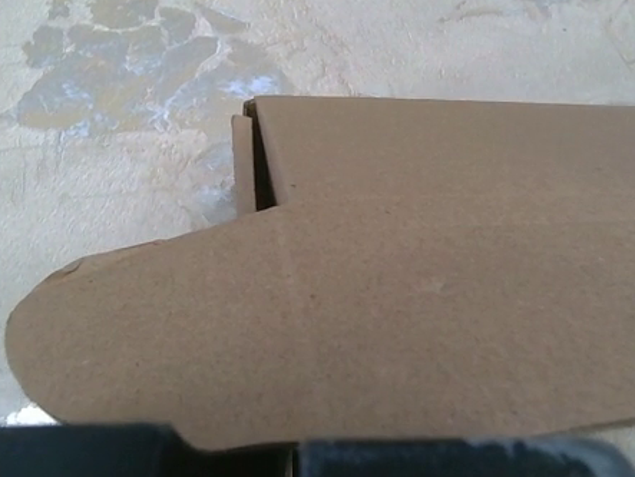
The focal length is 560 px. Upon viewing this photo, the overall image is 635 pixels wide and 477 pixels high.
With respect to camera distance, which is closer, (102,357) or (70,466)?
(70,466)

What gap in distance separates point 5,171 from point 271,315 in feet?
0.56

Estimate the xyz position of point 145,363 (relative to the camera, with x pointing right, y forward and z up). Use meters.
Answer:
(-0.020, 0.064, -0.014)

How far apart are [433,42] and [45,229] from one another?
179mm

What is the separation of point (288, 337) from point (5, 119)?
0.614ft

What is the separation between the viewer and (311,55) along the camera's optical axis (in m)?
0.24

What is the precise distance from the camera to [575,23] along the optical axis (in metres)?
0.27

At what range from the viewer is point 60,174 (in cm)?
20.4

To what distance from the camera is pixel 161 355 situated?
0.214 ft

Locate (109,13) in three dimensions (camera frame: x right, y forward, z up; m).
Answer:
(-0.085, 0.228, 0.092)

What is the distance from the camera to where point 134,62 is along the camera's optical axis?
223 millimetres

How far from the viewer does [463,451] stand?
33 millimetres

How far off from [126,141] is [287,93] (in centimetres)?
6.6

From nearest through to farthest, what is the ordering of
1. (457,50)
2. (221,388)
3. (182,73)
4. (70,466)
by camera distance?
(70,466) → (221,388) → (182,73) → (457,50)

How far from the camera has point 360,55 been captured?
24.1 centimetres

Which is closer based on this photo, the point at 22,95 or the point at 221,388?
the point at 221,388

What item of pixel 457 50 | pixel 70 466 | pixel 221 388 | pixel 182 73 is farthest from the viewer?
pixel 457 50

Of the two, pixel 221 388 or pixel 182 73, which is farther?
pixel 182 73

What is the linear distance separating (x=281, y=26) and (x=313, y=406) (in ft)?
0.69

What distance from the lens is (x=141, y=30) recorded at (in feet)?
0.75

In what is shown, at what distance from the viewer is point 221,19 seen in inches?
9.27

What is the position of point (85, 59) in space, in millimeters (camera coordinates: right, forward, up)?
(-91, 220, 71)

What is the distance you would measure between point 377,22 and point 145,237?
0.457 feet
